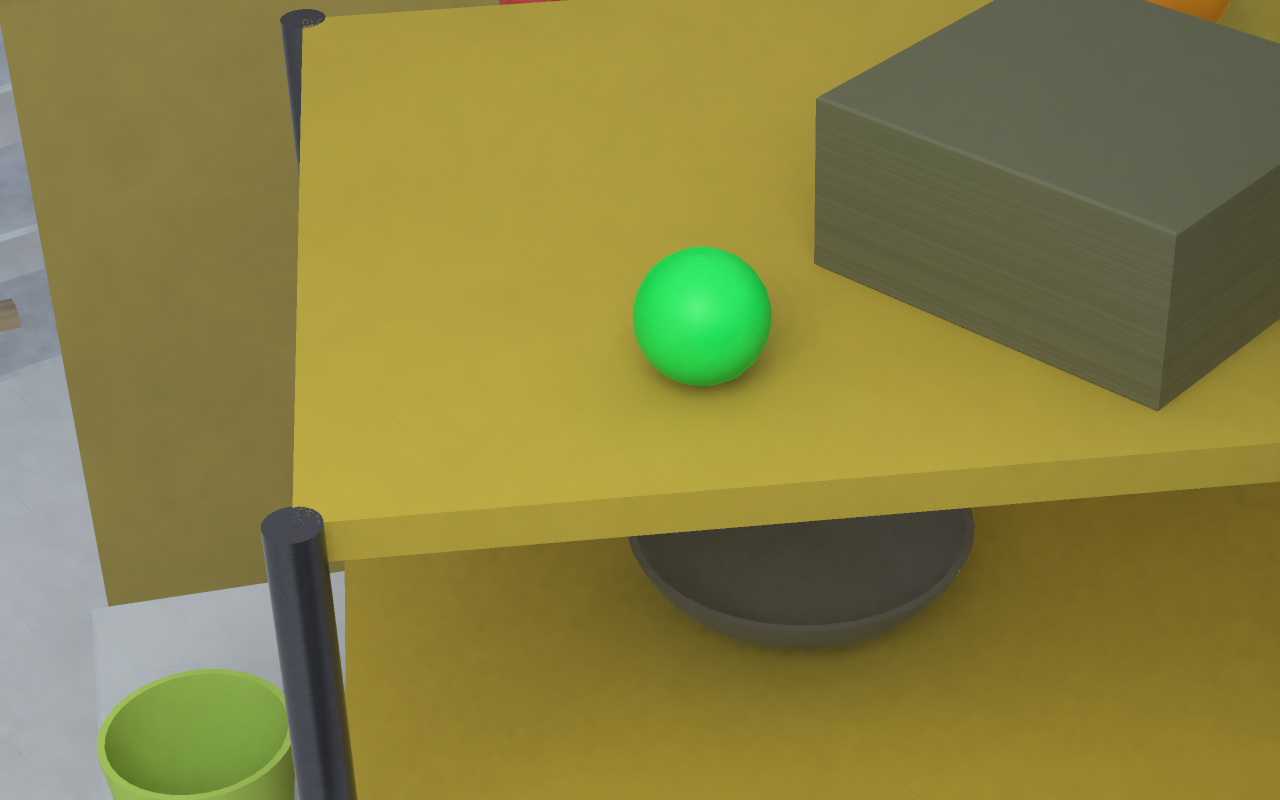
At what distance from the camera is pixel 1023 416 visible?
71.1cm

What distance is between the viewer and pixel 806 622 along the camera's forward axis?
88.5 centimetres

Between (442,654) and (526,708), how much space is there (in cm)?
4.3

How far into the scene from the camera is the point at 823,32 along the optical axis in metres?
0.920

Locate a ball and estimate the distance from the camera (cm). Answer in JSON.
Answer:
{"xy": [702, 316], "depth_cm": 70.3}

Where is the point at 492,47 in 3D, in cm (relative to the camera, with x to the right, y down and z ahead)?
(-5.4, -12.8, 91.7)

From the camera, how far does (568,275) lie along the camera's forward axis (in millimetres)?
782

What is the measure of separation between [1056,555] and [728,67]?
21.3cm

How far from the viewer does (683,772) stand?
82.8 cm

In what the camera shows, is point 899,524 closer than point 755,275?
No

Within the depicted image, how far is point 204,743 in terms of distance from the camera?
1.015 m

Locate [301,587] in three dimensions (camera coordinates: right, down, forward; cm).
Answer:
(-9.1, 5.0, 68.0)

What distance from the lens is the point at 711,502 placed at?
68.9cm

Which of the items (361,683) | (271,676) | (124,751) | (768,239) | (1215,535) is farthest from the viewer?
(271,676)

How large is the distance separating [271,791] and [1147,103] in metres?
0.433

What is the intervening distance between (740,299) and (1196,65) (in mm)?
166

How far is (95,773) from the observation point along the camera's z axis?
2039mm

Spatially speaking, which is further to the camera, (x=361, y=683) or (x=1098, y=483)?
(x=361, y=683)
